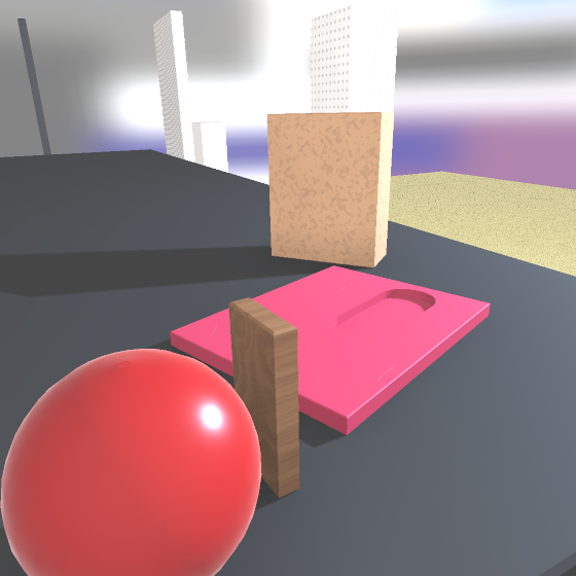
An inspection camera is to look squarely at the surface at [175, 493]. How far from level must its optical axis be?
About 27°.
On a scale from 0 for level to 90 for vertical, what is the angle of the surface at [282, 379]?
About 90°.
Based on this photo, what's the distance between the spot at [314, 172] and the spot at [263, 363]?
About 26.9 centimeters.
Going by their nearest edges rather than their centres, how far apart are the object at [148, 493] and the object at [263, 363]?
About 1.0 centimeters.
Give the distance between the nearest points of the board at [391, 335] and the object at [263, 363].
About 2.7 centimeters.
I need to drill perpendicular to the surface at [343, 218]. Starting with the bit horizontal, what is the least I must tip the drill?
About 0°.
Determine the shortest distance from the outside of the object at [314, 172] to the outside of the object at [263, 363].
About 23.5 centimeters.
